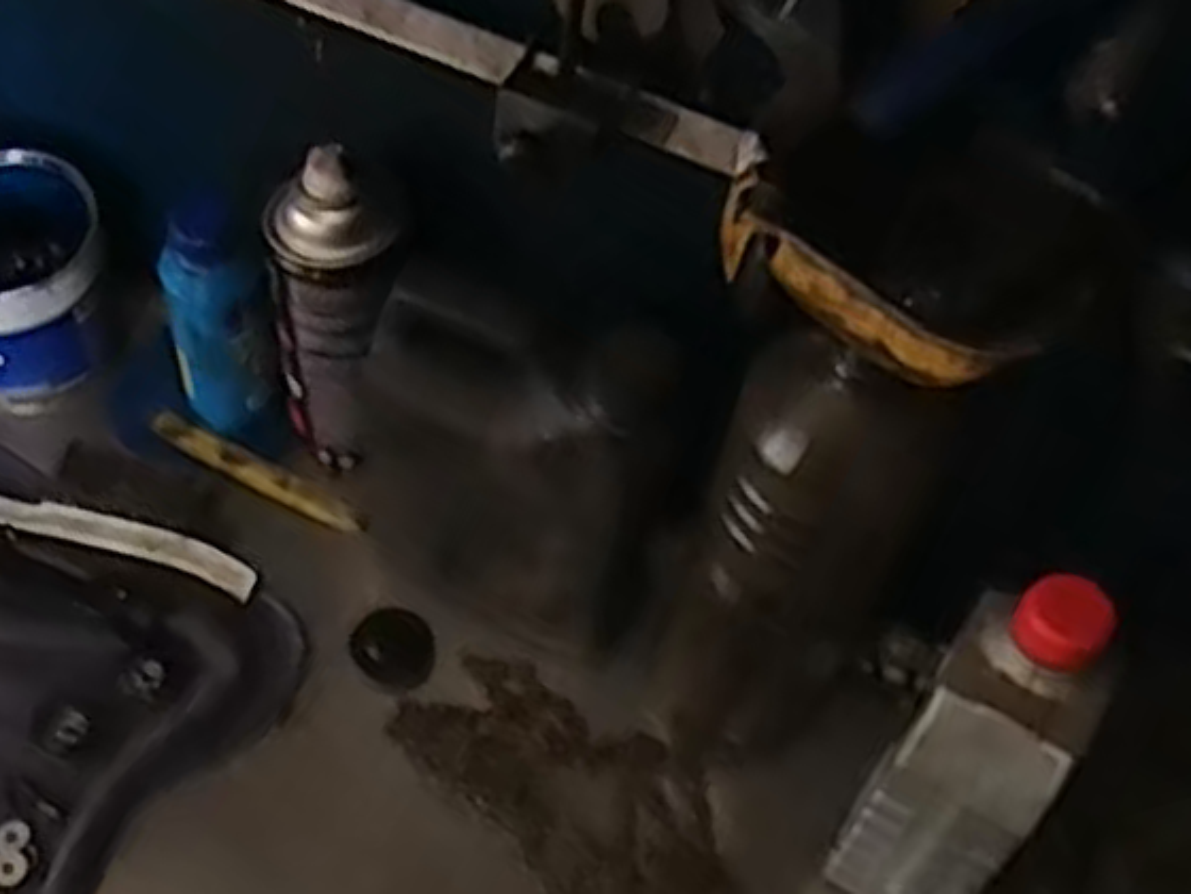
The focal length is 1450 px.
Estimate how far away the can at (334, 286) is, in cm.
67.5
